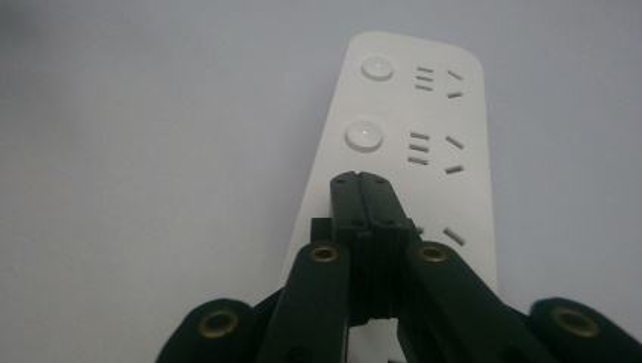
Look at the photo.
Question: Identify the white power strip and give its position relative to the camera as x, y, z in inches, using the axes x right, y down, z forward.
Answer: 1.4, -0.8, 5.3

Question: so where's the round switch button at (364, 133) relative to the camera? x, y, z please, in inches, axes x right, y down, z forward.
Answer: 0.7, -0.7, 5.2

